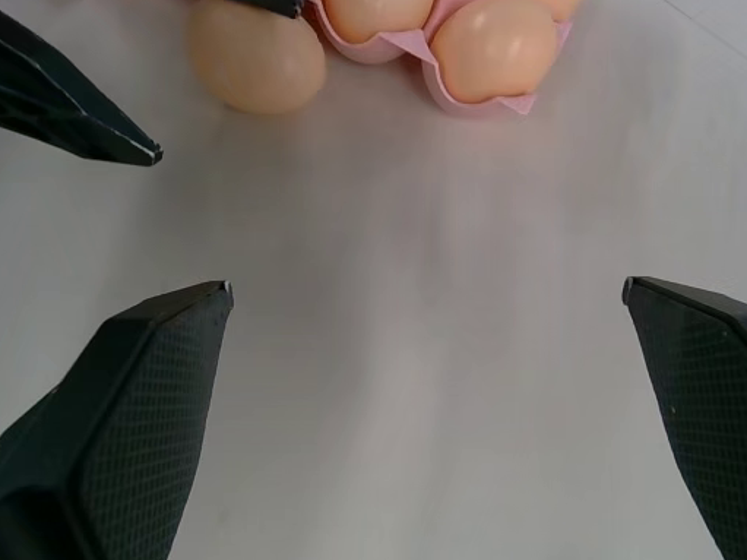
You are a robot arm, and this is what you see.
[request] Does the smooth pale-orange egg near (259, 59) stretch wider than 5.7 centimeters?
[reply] no
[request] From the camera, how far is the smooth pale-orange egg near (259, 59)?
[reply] approximately 17.9 centimeters
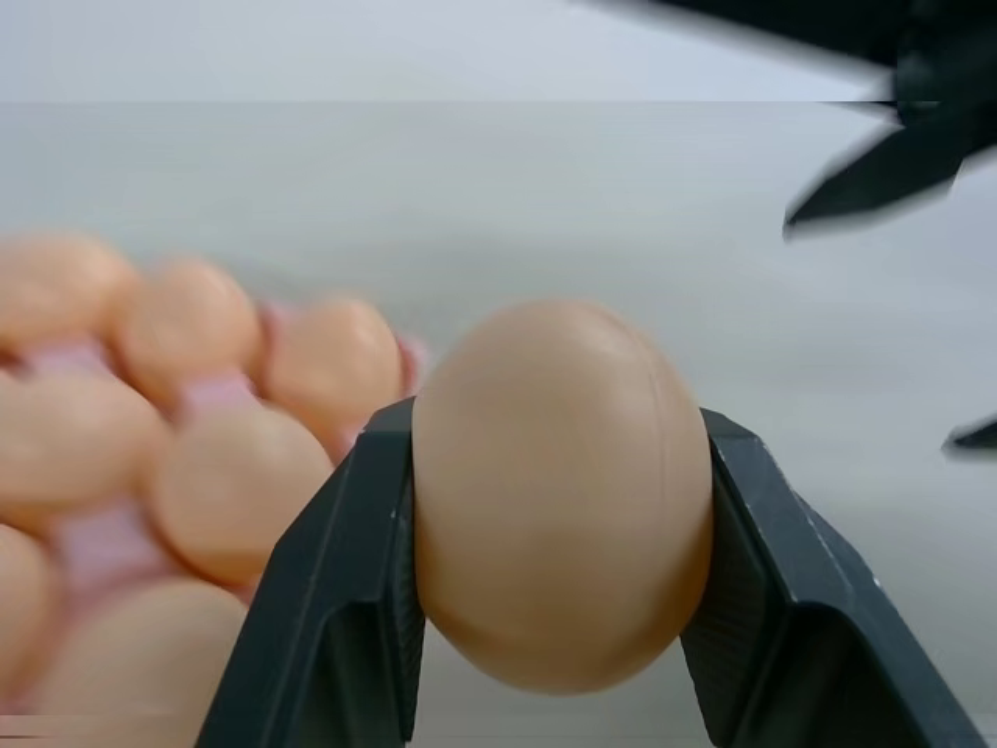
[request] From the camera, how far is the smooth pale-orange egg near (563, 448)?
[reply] approximately 6.6 centimeters
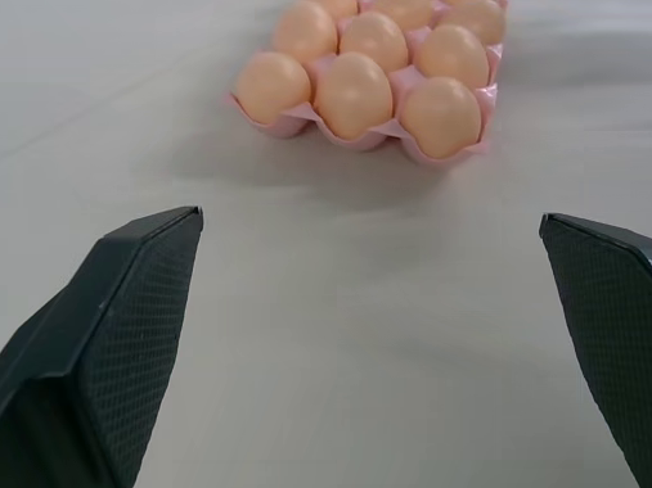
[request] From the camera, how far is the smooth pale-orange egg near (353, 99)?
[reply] approximately 23.7 centimeters
